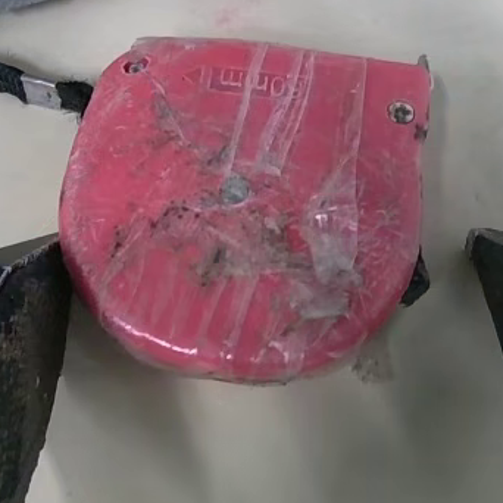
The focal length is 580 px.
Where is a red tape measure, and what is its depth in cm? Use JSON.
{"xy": [243, 209], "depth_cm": 8.5}
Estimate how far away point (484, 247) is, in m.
0.089
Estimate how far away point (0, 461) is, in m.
0.068
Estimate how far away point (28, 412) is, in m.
0.079
